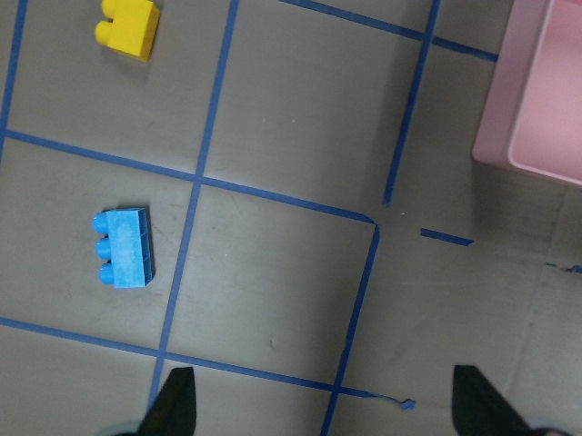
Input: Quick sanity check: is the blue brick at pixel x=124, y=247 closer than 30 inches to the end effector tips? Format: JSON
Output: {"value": true}
